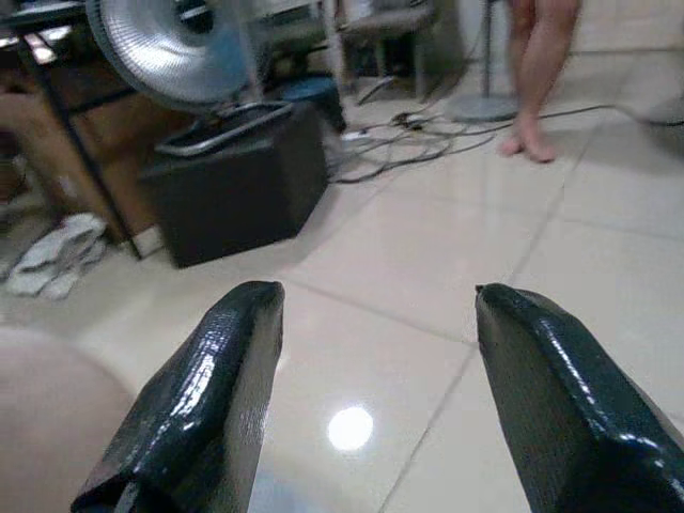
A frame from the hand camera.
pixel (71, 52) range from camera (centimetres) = 110.3
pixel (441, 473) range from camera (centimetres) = 67.9
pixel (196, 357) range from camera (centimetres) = 6.7
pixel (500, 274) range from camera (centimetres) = 99.4
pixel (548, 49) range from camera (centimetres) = 128.2
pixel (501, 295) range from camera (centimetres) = 9.0
